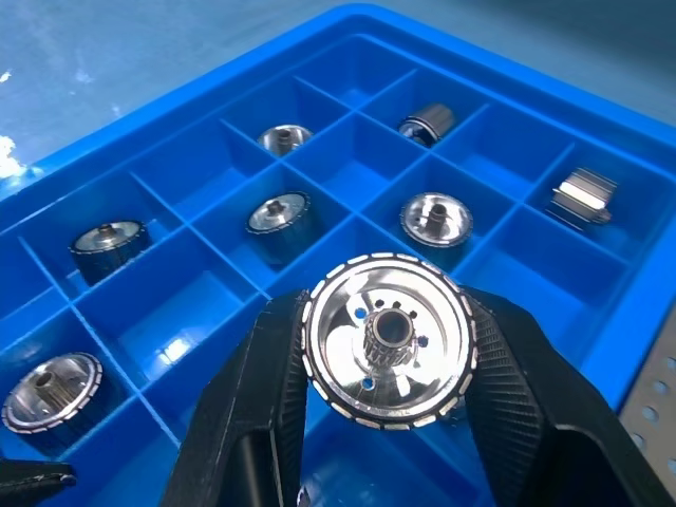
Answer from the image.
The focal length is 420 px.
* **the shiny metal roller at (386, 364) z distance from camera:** 82 millimetres
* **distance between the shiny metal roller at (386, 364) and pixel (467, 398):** 20 millimetres
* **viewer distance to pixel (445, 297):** 87 millimetres
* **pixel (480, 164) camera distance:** 232 millimetres
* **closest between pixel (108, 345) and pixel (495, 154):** pixel (108, 345)
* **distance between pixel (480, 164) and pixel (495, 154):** 10 millimetres
